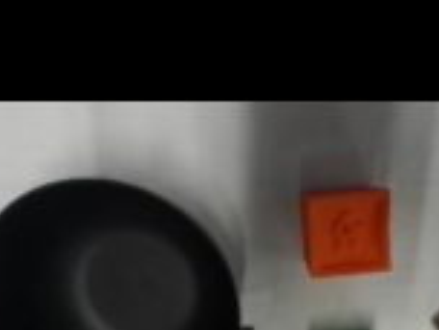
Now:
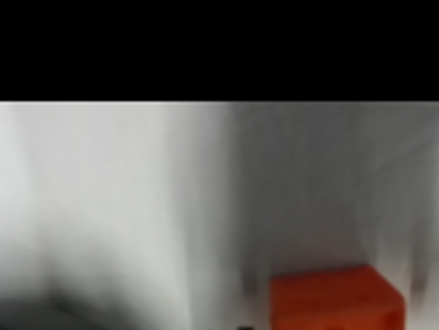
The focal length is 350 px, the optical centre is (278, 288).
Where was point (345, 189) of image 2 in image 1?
[353, 130]
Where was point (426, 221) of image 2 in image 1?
[407, 155]
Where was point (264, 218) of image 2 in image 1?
[298, 149]
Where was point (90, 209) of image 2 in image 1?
[182, 140]
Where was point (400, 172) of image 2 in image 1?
[390, 119]
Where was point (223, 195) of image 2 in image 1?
[271, 132]
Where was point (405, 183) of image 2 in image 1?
[394, 127]
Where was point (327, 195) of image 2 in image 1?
[341, 134]
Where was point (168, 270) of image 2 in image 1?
[231, 185]
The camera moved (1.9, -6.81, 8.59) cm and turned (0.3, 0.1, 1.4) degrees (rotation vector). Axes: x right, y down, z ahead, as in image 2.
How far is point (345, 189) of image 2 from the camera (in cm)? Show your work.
Match in image 1: (353, 130)
Lens distortion: small
With the camera's turn undone = (353, 130) rotated by (-0.3, -0.1, -1.4) degrees = (348, 130)
Shift in y = 130 − 189 = -59 px
Pixels from centre = 130 − 288 = -158 px
Depth = (focal length × move down − pixels from centre × move ahead) ÷ shift = (350 × (-6.81) − (-158) × 8.59) ÷ (-59) = (-2383.5 − (-1357.22)) ÷ (-59) = -1026.28 ÷ (-59) = 17.4 cm
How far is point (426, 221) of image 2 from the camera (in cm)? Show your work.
Match in image 1: (407, 155)
Lens distortion: small
With the camera's turn undone = (407, 155) rotated by (-0.3, -0.1, -1.4) degrees = (403, 154)
Shift in y = 154 − 221 = -67 px
Pixels from centre = 154 − 288 = -134 px
Depth = (focal length × move down − pixels from centre × move ahead) ÷ shift = (350 × (-6.81) − (-134) × 8.59) ÷ (-67) = (-2383.5 − (-1151.06)) ÷ (-67) = -1232.44 ÷ (-67) = 18.4 cm
